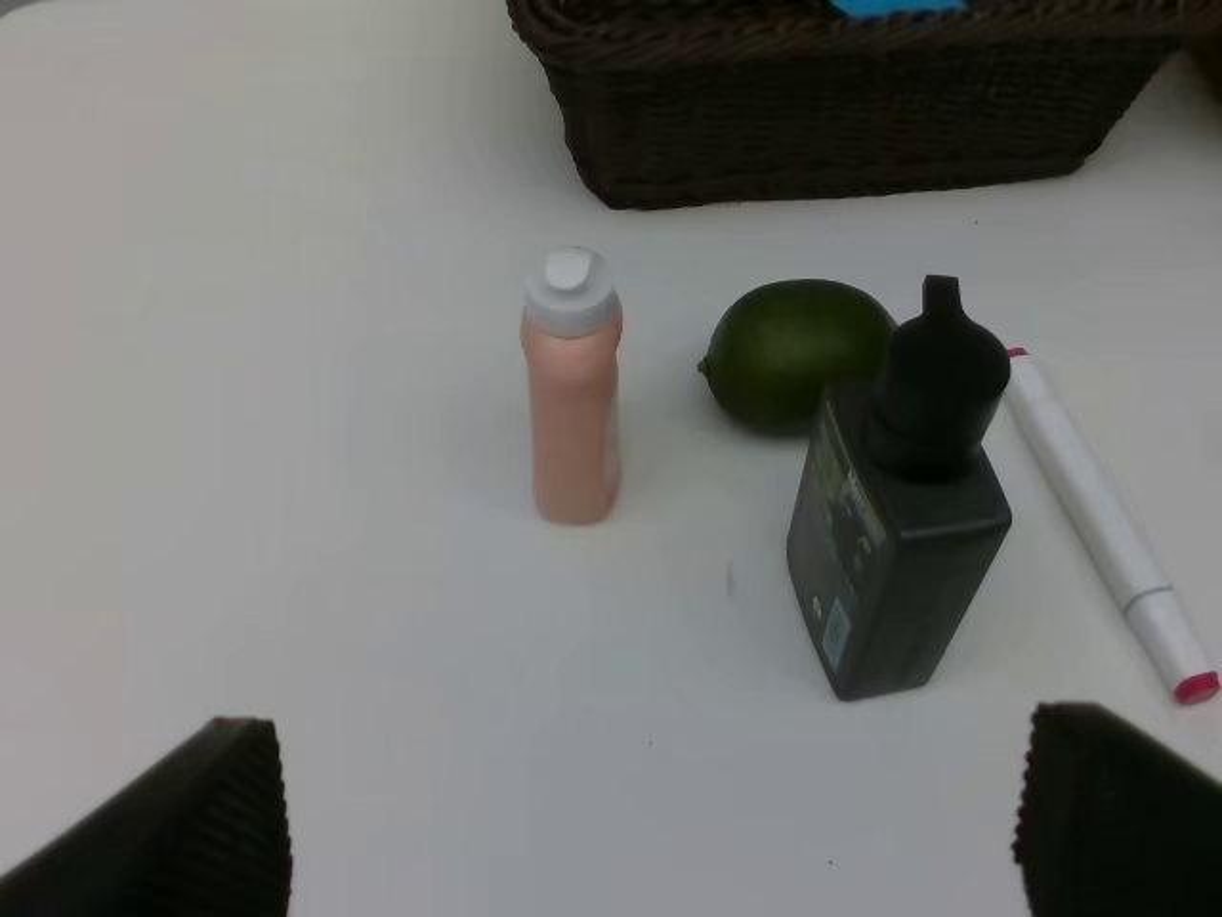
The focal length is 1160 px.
### If a sideways scanning beam hits the green fruit at (795, 335) after the pink bottle at (569, 316), is it travelling toward the right or left? Return JSON.
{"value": "right"}

### To crop this photo so the green fruit at (795, 335) stays in but the pink bottle at (569, 316) is cut off, which side should I trim from, right or left? Return JSON.
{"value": "left"}

